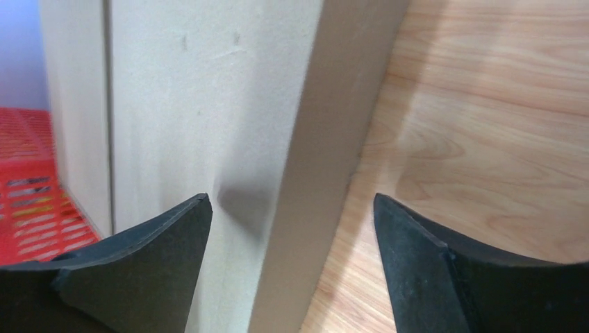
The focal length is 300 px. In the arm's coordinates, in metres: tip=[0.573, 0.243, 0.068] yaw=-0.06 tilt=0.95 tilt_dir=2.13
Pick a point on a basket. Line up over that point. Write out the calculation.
Basket: at (46, 229)
Going straight down, the gripper lands at: (279, 200)
Gap right in the image ≈ -0.422 m
Gap up in the image ≈ -0.111 m
Image right, in the arm's axes = (cos(yaw), sin(yaw)) = (cos(-0.06), sin(-0.06)) = (0.998, -0.060)
Image up, in the arm's axes = (-sin(yaw), cos(yaw)) = (0.060, 0.998)
Move = gap right × image right + gap up × image up = -0.422 × (0.998, -0.060) + (-0.111) × (0.060, 0.998) = (-0.428, -0.085) m
Goal = tip + move = (0.573, 0.243) + (-0.428, -0.085) = (0.145, 0.158) m
Length of the move = √((-0.428)² + (-0.085)²) = 0.436 m
Lined up before the move (within 0.02 m)? 0.436 ≥ 0.02, so no
